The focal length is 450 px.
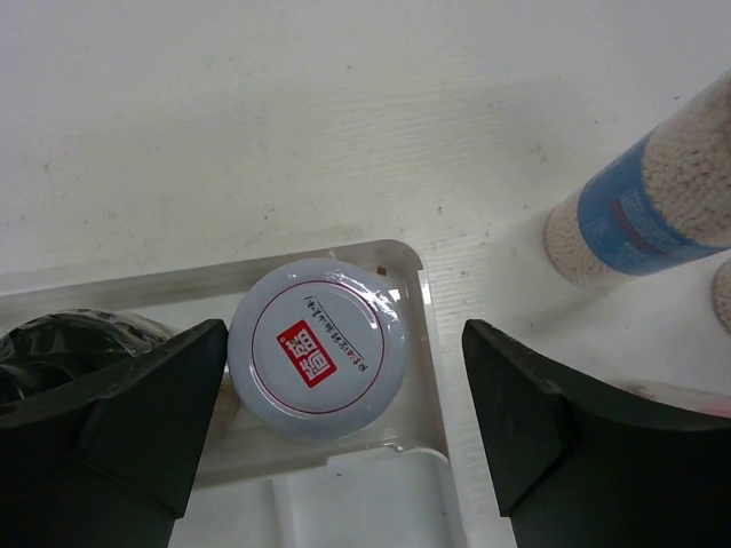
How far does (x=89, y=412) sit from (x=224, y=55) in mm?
268

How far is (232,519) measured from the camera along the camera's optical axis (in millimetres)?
218

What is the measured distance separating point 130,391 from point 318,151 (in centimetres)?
20.8

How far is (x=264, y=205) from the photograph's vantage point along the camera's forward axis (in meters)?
0.262

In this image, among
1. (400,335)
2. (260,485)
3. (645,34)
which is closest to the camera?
(400,335)

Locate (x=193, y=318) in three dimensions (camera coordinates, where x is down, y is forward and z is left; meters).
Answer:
(0.024, 0.241, 0.094)

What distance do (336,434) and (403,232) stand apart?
144mm

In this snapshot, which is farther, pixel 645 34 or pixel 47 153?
pixel 645 34

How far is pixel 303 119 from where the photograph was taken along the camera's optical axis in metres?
0.277

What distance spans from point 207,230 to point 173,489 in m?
0.173

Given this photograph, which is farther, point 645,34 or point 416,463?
point 645,34

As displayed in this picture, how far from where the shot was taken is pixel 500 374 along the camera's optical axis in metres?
0.111

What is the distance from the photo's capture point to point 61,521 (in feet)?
0.233

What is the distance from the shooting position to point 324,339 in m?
0.150

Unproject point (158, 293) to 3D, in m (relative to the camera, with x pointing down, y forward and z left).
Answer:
(0.010, 0.236, 0.111)

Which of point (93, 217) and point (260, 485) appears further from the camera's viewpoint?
point (93, 217)

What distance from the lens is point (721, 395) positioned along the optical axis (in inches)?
9.81

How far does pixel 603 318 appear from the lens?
0.258m

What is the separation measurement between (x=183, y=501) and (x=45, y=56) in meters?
0.298

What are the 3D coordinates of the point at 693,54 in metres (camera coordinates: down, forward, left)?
(-0.149, 0.306, -0.223)

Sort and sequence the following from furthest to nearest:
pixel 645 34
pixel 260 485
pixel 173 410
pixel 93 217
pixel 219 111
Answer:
pixel 645 34 → pixel 219 111 → pixel 93 217 → pixel 260 485 → pixel 173 410

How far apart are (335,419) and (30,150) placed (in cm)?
25.5

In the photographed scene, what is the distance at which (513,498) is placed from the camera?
0.102 metres
